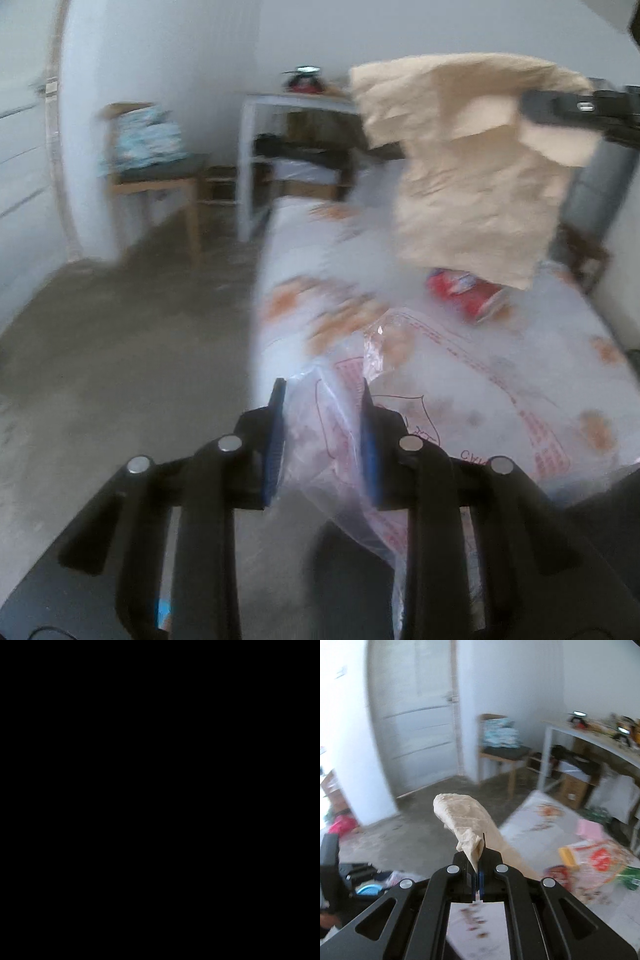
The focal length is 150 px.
How far is the spot at pixel <500, 815> from where the picture was taken, in centimeters? A rough figure will do. Number only.
121

How far is the spot at pixel <372, 760> from where the picture was taken, in centimeters? A rough figure will do. Number only.
88

How far is the door seen at <418, 713> from where the picture was taken, in centimeters? A rough figure will do. Number only.
112

How far is the pink sheet seen at <591, 830> from where the picture was taken, in centimeters? A rough figure will do. Number only.
40

How far is the cloth-covered table seen at <526, 817> from where the picture was taken, in centimeters? A rough figure will do. Number only.
51

How far is the spot at pixel <386, 816> from where the picture was taken, in centimeters? A rough figure will do. Number only.
118

distance camera the spot at pixel <418, 691>
Give it in centimeters. A rough figure will do. Number only.
99

Length of the straight line joining the door seen at <418, 713> and the cloth-covered table seen at <526, 817>, in centimeters? A rough figure will do. Number only.
125

